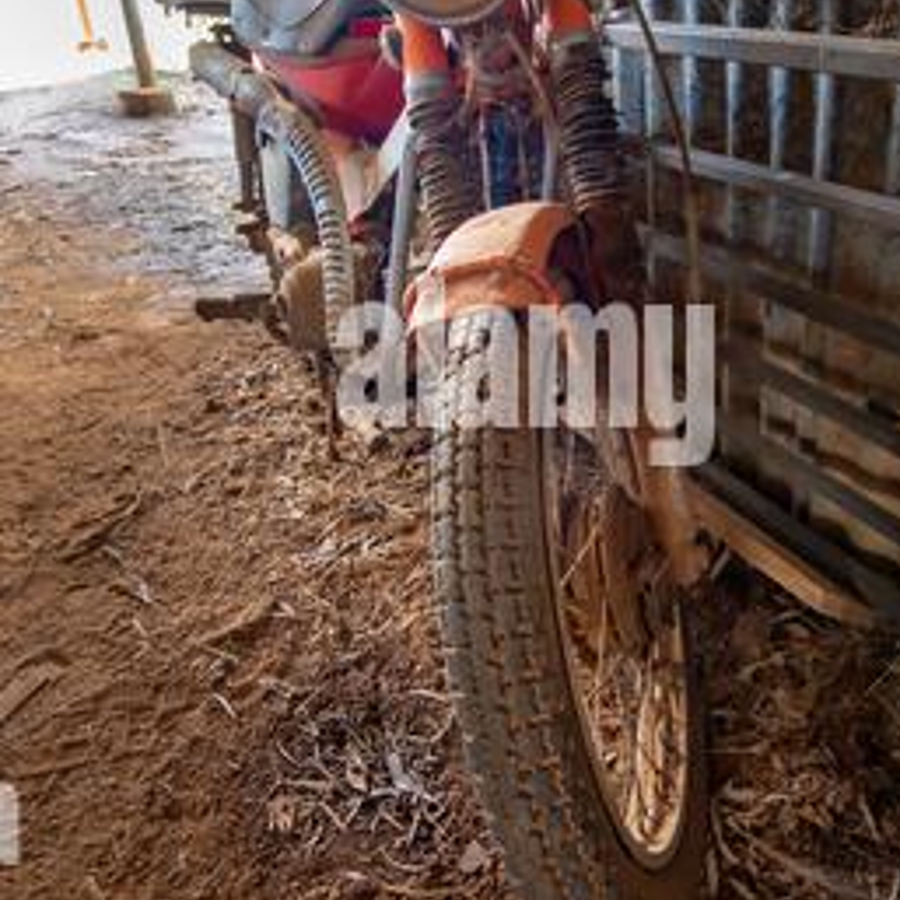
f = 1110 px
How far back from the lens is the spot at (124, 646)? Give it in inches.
approximately 52.5 in
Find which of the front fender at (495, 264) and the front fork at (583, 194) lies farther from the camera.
the front fork
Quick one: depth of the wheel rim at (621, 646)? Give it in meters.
approximately 0.998 m
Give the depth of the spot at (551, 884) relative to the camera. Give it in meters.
approximately 0.756 m
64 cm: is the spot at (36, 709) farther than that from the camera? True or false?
true
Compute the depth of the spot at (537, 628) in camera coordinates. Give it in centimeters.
approximately 74.4 cm
